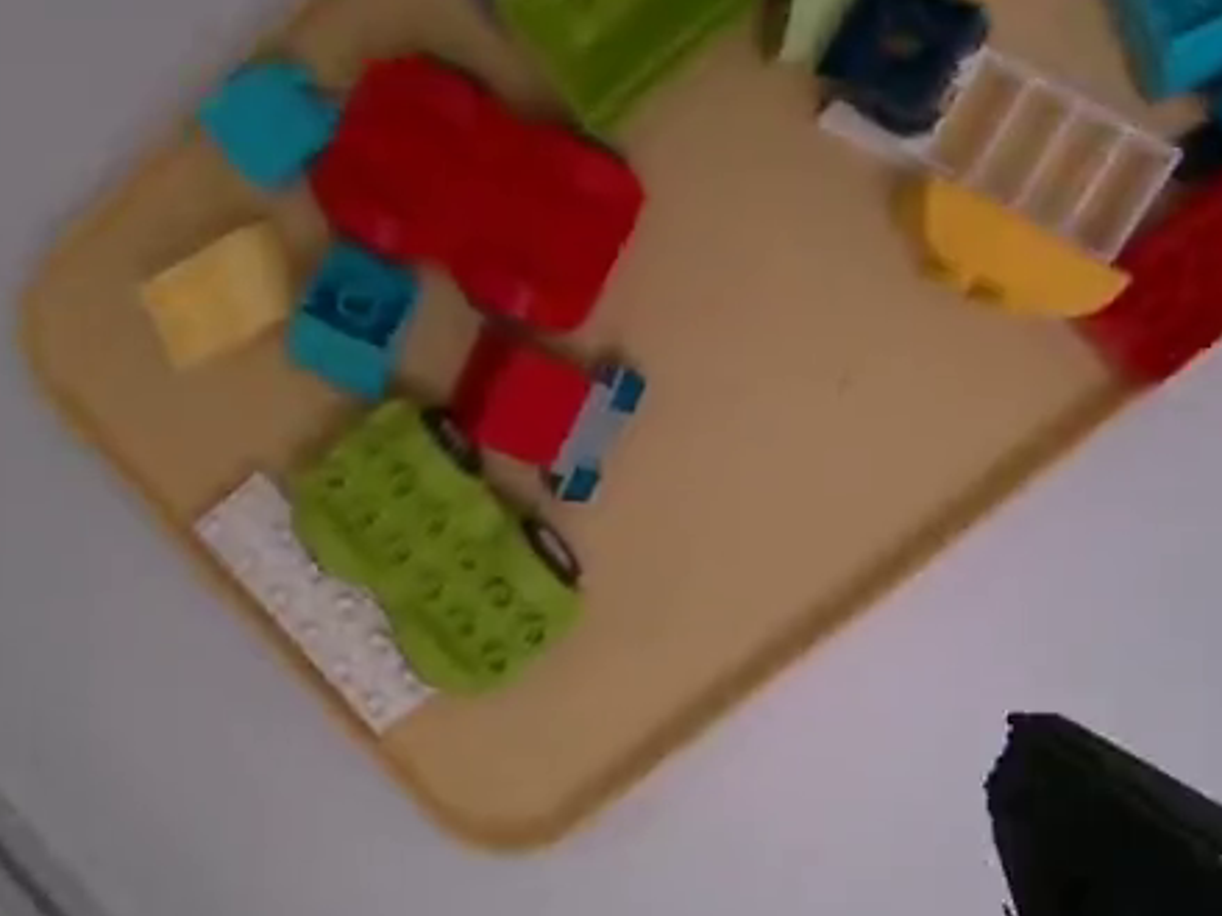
<question>I'm curious how wide the yellow block is.</question>
<answer>4.9 centimetres</answer>
